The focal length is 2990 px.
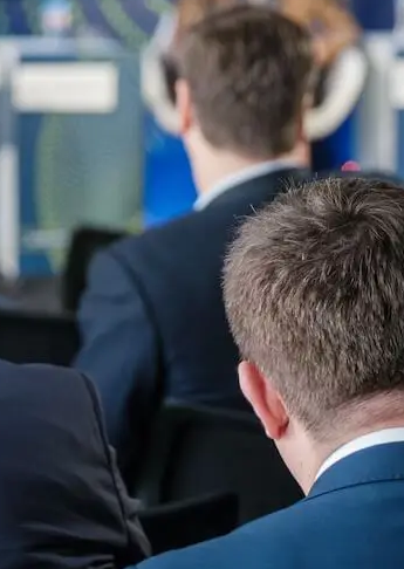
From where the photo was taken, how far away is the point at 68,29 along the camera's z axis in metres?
12.6

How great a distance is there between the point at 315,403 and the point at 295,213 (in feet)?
0.63

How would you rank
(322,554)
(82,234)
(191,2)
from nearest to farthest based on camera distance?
(322,554)
(82,234)
(191,2)

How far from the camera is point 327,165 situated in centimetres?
1264

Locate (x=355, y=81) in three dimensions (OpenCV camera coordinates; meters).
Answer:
(0.59, -0.78, 11.53)

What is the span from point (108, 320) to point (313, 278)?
8.80ft

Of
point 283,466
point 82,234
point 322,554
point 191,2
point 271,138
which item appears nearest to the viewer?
point 322,554

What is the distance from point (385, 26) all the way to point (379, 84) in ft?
4.72

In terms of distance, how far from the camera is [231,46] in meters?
5.64

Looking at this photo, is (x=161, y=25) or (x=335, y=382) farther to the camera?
(x=161, y=25)

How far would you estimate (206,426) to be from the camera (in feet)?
14.6

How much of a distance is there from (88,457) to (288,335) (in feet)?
3.36

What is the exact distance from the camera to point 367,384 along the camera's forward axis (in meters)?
2.33

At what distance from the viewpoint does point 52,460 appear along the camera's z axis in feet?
10.8

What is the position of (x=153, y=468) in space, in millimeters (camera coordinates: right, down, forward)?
(-75, 288, 4675)

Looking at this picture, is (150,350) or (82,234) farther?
(82,234)

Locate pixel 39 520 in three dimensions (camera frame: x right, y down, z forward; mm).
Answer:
(-175, 254, 3221)

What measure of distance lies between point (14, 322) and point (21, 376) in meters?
2.25

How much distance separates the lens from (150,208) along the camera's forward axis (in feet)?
42.6

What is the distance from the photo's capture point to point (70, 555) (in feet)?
10.7

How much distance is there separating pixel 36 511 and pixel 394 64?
8757mm

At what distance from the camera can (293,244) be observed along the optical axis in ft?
7.94

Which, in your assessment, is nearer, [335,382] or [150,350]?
[335,382]
